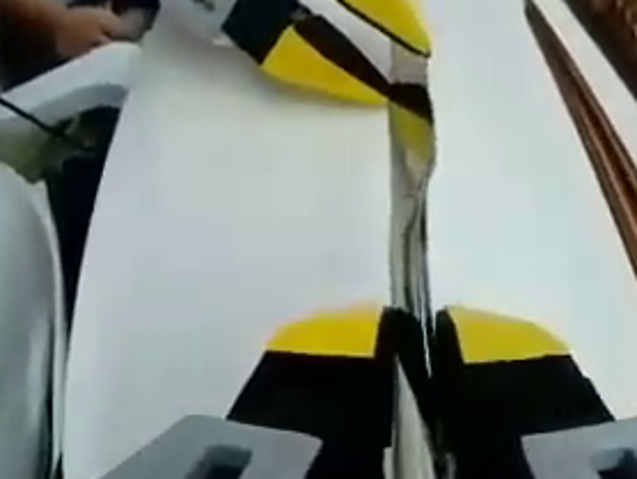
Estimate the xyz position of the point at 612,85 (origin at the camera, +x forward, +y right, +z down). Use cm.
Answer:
(16.5, 12.0, -5.8)

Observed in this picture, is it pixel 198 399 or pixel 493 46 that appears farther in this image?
pixel 493 46

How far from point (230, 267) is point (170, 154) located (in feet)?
0.188

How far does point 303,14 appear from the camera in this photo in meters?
0.171

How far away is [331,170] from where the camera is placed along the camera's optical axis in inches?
6.55

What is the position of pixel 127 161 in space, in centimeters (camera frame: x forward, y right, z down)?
(18.2, -7.7, -2.7)

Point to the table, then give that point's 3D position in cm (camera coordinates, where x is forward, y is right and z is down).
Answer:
[221,209], at (16.4, -3.3, -0.9)

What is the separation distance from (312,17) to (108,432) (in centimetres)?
16.2

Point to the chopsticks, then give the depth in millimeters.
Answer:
(633, 232), 132 millimeters

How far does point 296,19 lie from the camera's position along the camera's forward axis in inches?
6.59

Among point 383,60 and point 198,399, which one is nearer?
point 198,399

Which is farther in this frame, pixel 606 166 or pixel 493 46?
pixel 493 46

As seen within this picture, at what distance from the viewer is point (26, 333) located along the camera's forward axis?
22.4 centimetres

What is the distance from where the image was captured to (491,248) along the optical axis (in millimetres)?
141

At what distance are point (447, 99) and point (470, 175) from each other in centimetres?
3.8

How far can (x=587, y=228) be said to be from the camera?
0.138 m

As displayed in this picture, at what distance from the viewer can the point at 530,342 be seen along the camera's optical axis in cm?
9.4

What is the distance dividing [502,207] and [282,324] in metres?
0.077

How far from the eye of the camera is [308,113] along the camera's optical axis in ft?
0.599
